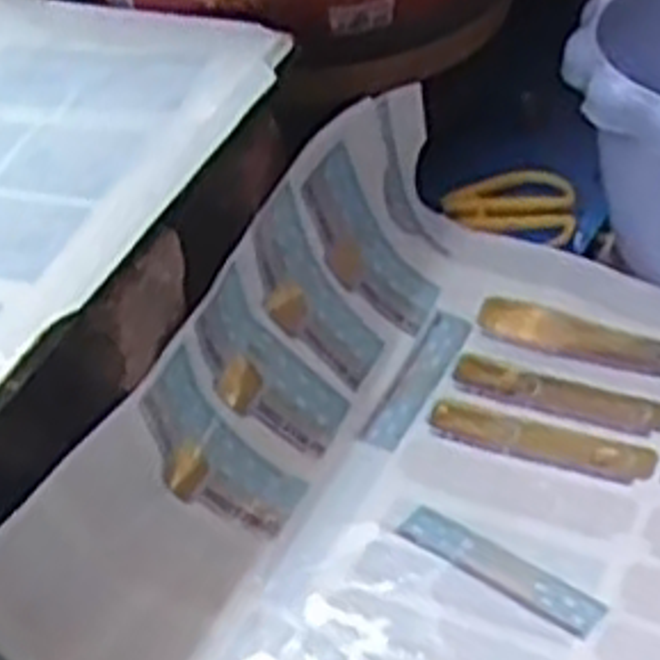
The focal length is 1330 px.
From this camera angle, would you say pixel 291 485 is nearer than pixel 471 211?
Yes

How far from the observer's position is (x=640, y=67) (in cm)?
68.7

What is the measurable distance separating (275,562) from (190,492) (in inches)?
1.73

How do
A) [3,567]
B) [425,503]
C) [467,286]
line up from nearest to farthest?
1. [3,567]
2. [425,503]
3. [467,286]

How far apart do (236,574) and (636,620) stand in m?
0.147

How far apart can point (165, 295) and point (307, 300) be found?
0.313 ft

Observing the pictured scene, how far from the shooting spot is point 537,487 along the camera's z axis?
1.738ft

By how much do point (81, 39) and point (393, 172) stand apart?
0.486 feet

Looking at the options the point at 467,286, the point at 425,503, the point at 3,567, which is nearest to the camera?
the point at 3,567

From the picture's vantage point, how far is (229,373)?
1.752 feet

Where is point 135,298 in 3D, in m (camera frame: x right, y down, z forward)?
(-0.068, -0.011, 0.463)

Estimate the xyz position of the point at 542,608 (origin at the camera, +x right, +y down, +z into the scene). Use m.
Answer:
(0.077, 0.101, 0.483)

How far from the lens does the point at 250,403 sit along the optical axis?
540 mm

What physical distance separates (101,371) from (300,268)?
12.1 cm

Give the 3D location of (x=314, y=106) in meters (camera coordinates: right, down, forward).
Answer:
(-0.007, -0.100, 0.596)

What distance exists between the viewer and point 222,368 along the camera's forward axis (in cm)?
53.1

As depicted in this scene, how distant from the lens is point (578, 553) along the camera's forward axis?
1.640 ft

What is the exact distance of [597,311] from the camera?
600mm

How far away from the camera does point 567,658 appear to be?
46.5 centimetres

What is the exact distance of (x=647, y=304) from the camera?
0.605 meters

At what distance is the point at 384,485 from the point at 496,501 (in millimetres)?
45

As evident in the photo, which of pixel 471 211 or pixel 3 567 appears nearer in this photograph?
pixel 3 567

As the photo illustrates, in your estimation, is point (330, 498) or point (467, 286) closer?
point (330, 498)
